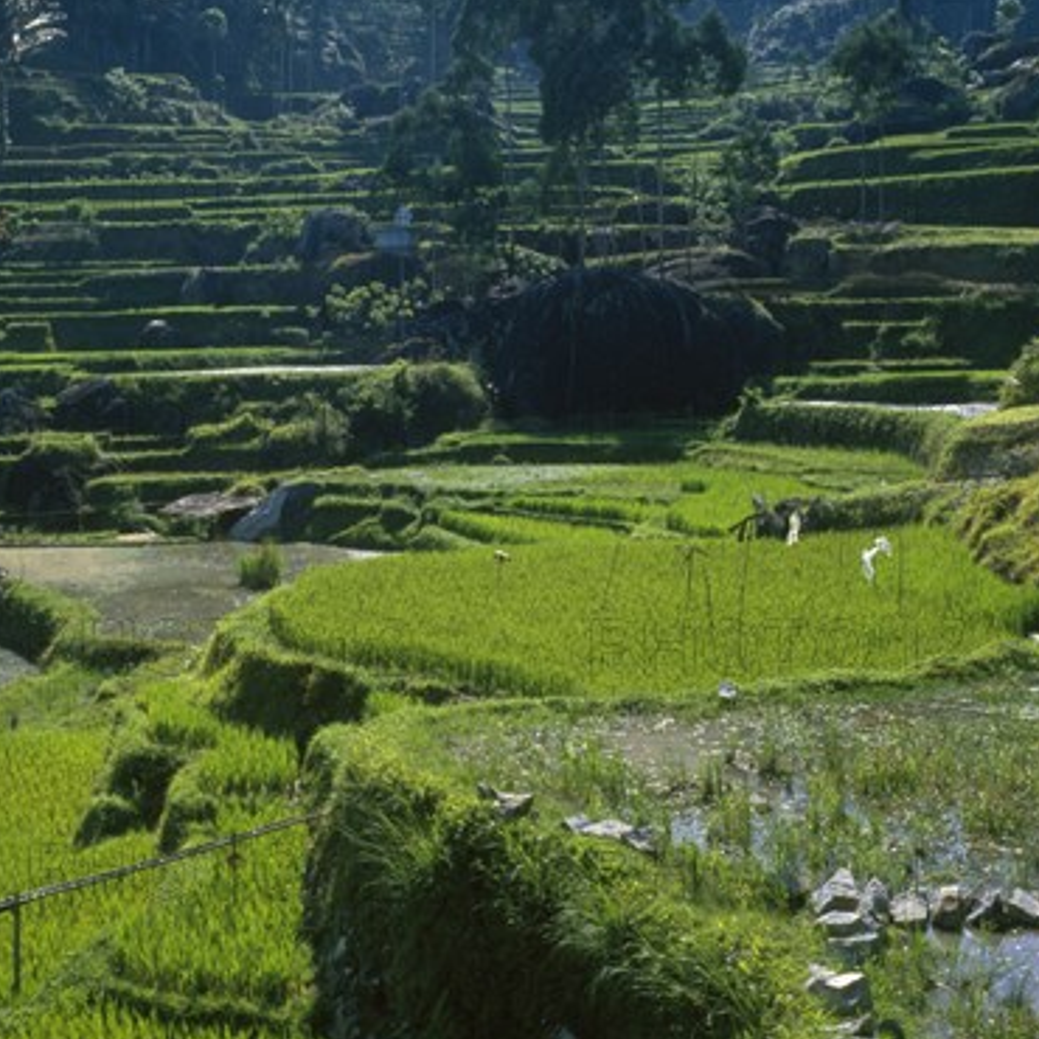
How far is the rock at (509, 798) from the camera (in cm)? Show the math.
Edge pixels: (477, 791), (534, 802)
True size ≈ 26.3 cm
Apparent size = √((534 - 477)² + (802 - 791)²) = 58 px
Focal length ≈ 1690 px
Distance = focal length × true size / apparent size = 1690 × 26.3 / 58 = 766.3 cm
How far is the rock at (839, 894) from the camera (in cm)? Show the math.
Edge pixels: (810, 896), (861, 896)
True size ≈ 21.1 cm
Apparent size = 861 - 810 = 51 px
Distance = focal length × true size / apparent size = 1690 × 21.1 / 51 = 699.2 cm
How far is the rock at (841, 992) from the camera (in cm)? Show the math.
Edge pixels: (806, 987), (869, 987)
True size ≈ 21.7 cm
Apparent size = 869 - 806 = 63 px
Distance = focal length × true size / apparent size = 1690 × 21.7 / 63 = 582.1 cm
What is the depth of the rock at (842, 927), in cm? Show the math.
Edge pixels: (815, 923), (876, 925)
True size ≈ 23.9 cm
Apparent size = √((876 - 815)² + (925 - 923)²) = 61 px
Distance = focal length × true size / apparent size = 1690 × 23.9 / 61 = 662.1 cm
